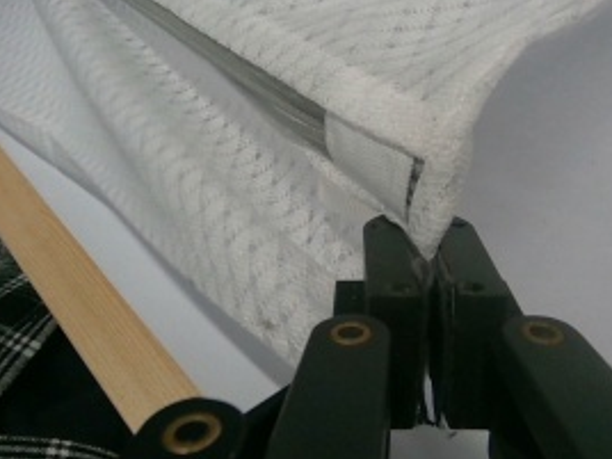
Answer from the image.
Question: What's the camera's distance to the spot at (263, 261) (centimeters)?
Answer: 15.3 centimeters

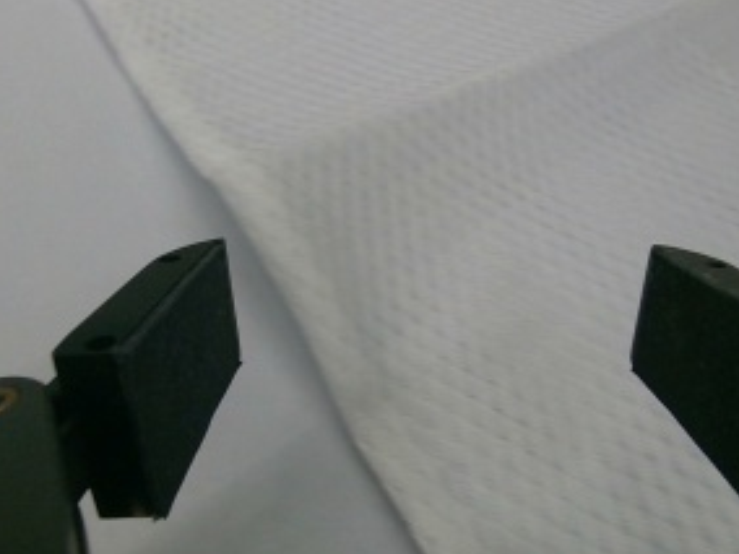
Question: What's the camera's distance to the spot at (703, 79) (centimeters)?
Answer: 21.8 centimeters

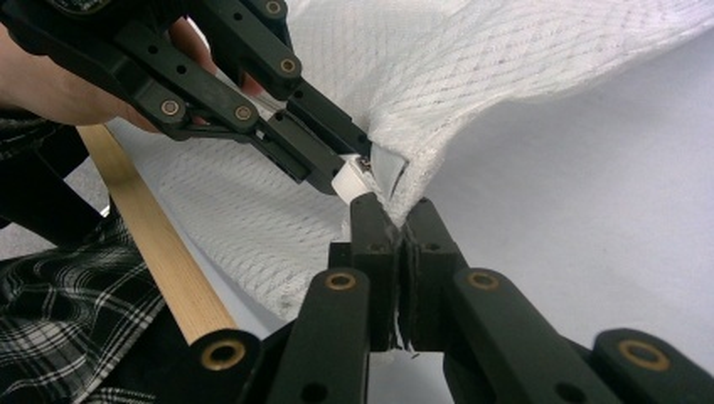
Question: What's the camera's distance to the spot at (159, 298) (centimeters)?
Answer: 27.4 centimeters

